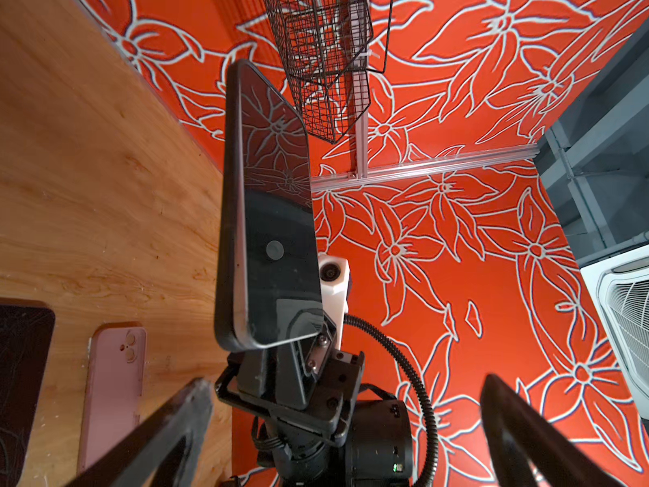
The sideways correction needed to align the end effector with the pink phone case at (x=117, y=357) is 29.0cm to the left.
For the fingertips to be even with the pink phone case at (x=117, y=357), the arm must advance 18.8cm.
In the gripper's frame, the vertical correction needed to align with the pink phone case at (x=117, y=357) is 20.6cm down.
